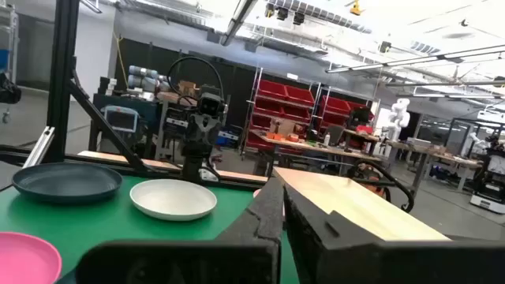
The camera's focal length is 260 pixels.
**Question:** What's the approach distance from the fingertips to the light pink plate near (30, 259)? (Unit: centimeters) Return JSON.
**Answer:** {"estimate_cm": 15.5}

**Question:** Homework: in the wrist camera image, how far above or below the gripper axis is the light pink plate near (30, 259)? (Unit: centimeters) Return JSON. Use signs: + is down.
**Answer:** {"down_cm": 19.8}

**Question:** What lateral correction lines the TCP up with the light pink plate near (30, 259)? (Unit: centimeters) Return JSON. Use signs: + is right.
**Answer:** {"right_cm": -29.8}

